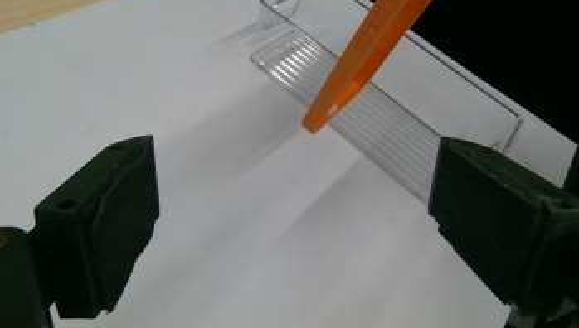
Operator: Camera distance of the spot at <199, 320> in cm? Reply in plain English.
Robot: The depth is 24.6 cm.
Operator: quick check: the spot at <272, 85> or the spot at <319, 28> closer to cam? Reply in plain English.
Robot: The spot at <272, 85> is closer to the camera.
Operator: The spot at <301, 86> vs the spot at <460, 168>: how much deeper into the scene is the first in cm? Reply in plain English.
Robot: The gap is 30.1 cm.
Operator: Tell me if the spot at <228, 50> is nearer to the camera than 98 cm. Reply YES or NO.
Robot: YES.
Operator: How far from the camera would you say the spot at <417, 151> is in cm? Reply in plain English.
Robot: Around 38.7 cm.
Operator: how far apart the spot at <301, 86> and the spot at <199, 320>
(in cm) Reply in plain English.
Robot: ~25.1 cm
